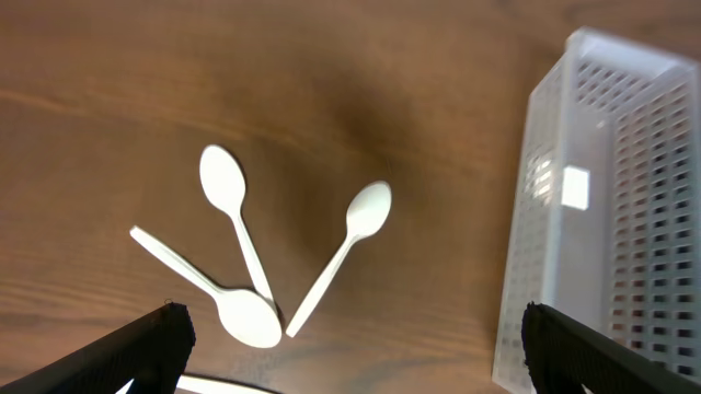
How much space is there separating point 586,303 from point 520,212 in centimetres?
10.9

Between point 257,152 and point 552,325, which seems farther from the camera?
point 257,152

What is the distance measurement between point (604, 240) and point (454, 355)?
200mm

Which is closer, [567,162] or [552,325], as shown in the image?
[552,325]

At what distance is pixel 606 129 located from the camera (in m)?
0.403

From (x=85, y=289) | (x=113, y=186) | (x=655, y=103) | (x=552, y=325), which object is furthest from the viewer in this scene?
(x=655, y=103)

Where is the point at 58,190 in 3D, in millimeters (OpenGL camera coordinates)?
(-273, 6, -326)

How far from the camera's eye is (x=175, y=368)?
8.8 centimetres

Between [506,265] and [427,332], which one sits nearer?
[427,332]

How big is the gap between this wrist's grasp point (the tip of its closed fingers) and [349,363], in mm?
245

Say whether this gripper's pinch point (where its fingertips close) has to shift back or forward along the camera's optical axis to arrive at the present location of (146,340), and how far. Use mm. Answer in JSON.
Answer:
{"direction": "back", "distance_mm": 19}

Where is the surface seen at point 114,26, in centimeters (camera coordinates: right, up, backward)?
(-25.8, 18.5, -38.0)

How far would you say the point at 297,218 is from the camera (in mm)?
344

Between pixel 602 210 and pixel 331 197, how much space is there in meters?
0.289

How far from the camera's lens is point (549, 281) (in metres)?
0.270

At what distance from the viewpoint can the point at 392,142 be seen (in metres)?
0.377

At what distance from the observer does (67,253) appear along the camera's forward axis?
31.2 cm

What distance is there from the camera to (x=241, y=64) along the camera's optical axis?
1.259ft

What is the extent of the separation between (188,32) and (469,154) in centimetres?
33.5

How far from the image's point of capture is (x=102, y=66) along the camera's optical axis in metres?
0.366

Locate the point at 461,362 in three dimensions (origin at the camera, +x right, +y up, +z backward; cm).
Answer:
(9.9, -15.1, -32.3)

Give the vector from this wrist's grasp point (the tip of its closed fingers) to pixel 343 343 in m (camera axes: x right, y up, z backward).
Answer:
(-0.008, -0.096, -0.222)

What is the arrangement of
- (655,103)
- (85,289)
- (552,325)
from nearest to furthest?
(552,325)
(85,289)
(655,103)

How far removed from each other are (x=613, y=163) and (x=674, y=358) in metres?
0.204

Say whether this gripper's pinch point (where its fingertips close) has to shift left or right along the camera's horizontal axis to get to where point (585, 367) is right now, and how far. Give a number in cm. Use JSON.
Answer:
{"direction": "right", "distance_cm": 4.7}

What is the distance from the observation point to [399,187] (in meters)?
0.364

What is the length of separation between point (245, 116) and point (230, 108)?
1.8 cm
